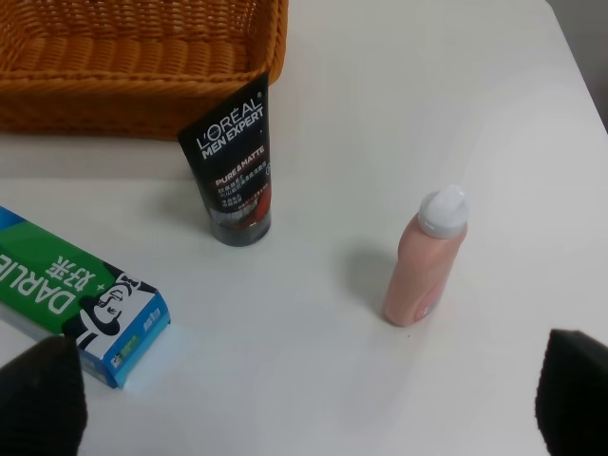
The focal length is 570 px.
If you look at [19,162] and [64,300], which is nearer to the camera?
[64,300]

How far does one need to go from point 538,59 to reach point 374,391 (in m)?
0.399

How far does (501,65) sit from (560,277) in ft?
0.824

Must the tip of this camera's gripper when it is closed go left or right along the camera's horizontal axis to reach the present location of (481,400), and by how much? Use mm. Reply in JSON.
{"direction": "right", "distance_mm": 112}

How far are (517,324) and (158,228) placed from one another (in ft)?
0.919

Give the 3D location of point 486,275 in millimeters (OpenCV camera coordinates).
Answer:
(139, 32, 434)

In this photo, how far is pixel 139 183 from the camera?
0.485 m

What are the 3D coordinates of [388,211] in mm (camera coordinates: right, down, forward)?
(70, -17, 470)

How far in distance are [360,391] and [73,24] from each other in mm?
450

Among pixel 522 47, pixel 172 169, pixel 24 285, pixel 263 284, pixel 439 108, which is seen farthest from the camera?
pixel 522 47

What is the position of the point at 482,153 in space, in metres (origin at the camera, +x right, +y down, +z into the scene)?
(0.159, -0.069, 0.509)

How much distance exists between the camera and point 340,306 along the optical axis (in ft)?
1.367

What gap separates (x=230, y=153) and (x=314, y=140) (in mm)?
158

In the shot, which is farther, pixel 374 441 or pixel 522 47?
pixel 522 47

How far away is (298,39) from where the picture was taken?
1.986 feet

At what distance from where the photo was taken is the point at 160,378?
0.384 metres

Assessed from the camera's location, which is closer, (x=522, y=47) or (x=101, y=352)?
(x=101, y=352)

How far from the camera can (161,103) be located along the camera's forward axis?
0.451 meters

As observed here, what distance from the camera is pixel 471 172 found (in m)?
0.495

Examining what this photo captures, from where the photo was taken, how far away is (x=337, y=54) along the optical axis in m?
0.591

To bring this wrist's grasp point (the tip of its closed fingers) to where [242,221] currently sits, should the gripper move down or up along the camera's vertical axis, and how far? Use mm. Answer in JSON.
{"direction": "up", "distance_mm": 38}

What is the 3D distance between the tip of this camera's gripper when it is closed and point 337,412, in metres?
0.266

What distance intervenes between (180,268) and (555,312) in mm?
276

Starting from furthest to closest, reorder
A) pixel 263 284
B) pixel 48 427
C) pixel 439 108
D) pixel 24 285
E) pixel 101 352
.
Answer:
pixel 439 108 > pixel 263 284 > pixel 24 285 > pixel 101 352 > pixel 48 427

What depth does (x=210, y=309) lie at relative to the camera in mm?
415

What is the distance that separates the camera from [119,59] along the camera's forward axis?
55.6 centimetres

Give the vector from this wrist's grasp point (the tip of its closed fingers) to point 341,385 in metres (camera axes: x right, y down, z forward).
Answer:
(0.021, 0.071, 0.262)
